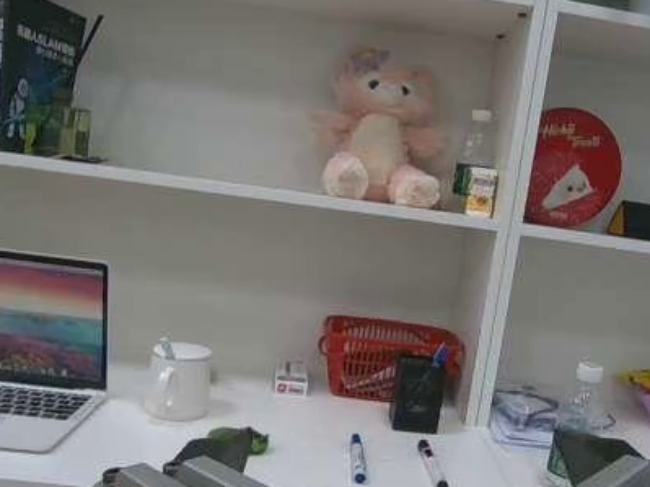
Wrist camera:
Guess how far the spot at pixel 326,398 is from the lens.

approximately 1.10 metres

Guess how far the spot at pixel 44,206 is from the lens.

approximately 1.26 metres

Guess how far the spot at pixel 326,331 is from the lens.

approximately 1.14 metres

Guess how far the spot at pixel 642,274 is from the lens.

approximately 1.25 metres

Guess how far the spot at pixel 401,438 is from the lens.

approximately 0.95 metres

Guess how far the spot at pixel 162,238 is from the lens.

approximately 1.26 metres

